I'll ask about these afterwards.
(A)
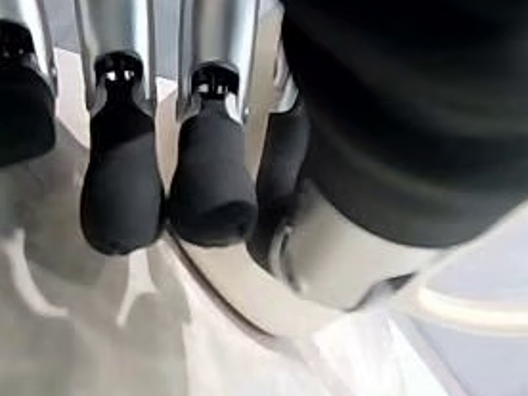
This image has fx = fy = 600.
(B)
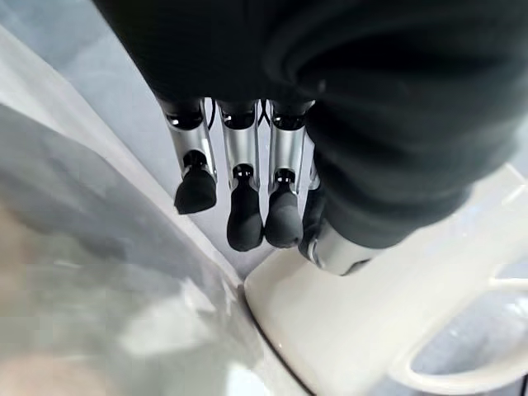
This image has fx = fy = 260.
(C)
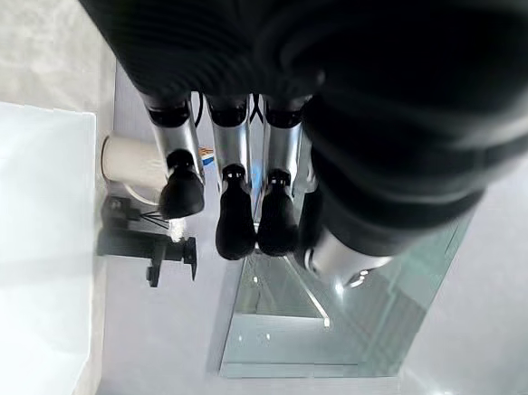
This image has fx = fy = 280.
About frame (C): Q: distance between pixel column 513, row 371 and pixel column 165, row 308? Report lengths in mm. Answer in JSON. {"value_mm": 1586}
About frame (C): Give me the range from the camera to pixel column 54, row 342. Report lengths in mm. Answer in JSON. {"value_mm": 491}
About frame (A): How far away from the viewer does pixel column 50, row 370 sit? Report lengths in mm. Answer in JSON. {"value_mm": 100}
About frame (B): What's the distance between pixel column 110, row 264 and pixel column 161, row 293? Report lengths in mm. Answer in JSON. {"value_mm": 18}
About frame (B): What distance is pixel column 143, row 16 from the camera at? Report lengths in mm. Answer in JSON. {"value_mm": 56}
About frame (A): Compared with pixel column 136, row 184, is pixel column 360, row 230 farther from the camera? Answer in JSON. {"value": false}
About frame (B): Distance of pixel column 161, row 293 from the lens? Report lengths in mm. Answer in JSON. {"value_mm": 79}
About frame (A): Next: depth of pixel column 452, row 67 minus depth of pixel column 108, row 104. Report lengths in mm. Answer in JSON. {"value_mm": -75}
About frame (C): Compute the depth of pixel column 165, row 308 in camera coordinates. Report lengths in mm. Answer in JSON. {"value_mm": 699}
